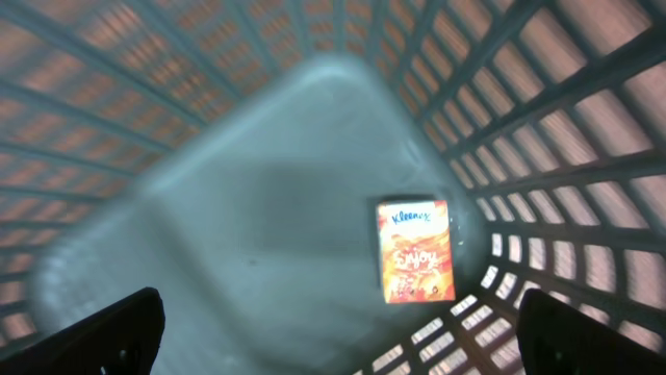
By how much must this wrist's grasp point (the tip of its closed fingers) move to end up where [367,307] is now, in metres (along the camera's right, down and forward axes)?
(0.029, 0.065, 0.184)

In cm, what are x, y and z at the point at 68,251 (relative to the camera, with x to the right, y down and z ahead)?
(-23.5, 5.5, 29.5)

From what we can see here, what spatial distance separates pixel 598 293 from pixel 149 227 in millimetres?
315

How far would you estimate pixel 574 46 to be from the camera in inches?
4.45

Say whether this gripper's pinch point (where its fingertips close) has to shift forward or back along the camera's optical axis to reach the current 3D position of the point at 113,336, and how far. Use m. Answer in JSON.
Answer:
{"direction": "back", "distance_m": 0.025}

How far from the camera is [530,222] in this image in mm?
202

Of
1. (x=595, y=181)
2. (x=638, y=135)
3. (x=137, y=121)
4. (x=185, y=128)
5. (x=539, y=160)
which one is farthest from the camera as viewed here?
(x=185, y=128)

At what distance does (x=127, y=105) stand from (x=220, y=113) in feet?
0.255

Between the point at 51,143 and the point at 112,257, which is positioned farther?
the point at 112,257

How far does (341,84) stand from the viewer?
28.8 centimetres

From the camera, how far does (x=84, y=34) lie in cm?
15.4

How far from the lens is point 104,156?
0.771 feet

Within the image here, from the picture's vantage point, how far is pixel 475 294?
25.1 centimetres

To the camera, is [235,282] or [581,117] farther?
[235,282]

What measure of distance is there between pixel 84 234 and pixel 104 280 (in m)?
0.044

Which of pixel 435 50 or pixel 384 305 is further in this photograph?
pixel 384 305

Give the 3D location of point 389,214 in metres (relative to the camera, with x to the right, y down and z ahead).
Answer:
(0.041, 0.019, 0.254)

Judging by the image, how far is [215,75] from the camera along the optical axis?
0.233 metres

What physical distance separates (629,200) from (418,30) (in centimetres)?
12.9

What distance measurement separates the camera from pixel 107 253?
293 millimetres

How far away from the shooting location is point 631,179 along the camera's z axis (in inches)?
4.84

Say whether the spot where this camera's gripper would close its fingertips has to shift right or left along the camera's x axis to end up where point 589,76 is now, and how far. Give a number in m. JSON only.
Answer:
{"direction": "right", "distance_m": 0.089}

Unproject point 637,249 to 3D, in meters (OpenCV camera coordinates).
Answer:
(0.120, 0.024, 0.132)

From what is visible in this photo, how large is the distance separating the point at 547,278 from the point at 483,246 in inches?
3.00

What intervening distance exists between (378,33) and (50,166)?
0.752 feet

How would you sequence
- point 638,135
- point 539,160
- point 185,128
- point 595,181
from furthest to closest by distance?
point 185,128 > point 539,160 > point 595,181 > point 638,135

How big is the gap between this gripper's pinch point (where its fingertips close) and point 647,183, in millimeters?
119
